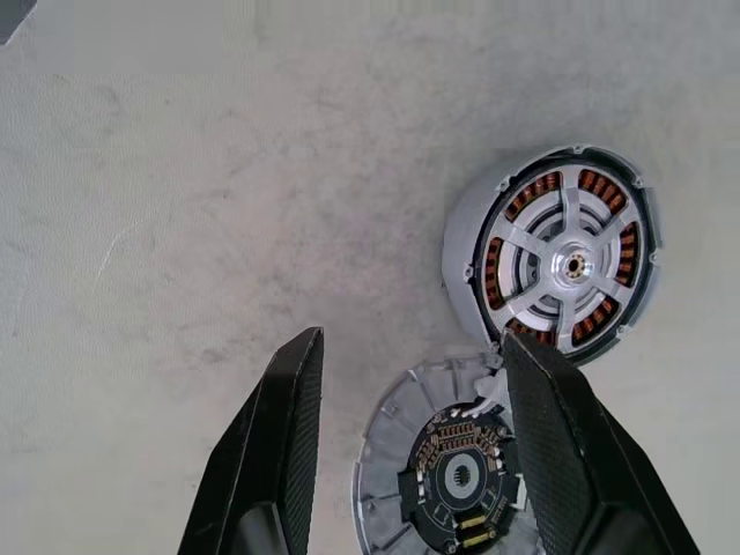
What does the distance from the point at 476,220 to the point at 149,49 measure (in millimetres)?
119

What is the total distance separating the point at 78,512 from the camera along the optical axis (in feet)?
0.477

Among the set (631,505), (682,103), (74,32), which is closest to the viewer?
(631,505)

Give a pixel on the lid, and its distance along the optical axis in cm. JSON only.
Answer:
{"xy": [445, 461], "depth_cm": 14.3}

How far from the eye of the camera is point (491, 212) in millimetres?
158

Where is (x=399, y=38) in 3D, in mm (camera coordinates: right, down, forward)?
(13, -86, 165)

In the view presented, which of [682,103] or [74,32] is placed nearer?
[74,32]

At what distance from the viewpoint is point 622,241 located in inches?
6.66

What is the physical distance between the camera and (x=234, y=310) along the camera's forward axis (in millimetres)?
156

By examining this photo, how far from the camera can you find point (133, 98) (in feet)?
0.460

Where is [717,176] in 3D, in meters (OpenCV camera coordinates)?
(0.169, -0.047, 0.215)

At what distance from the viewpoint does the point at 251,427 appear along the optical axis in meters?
0.071

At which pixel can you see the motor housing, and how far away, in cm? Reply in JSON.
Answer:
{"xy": [561, 256], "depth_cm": 16.1}

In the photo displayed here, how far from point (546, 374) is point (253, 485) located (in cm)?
5.3

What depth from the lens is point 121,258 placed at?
0.473 ft

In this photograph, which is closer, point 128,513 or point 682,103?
point 128,513

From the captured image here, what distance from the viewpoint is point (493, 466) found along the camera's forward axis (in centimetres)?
14.7

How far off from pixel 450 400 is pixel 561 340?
57mm

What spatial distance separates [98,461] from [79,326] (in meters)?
0.045
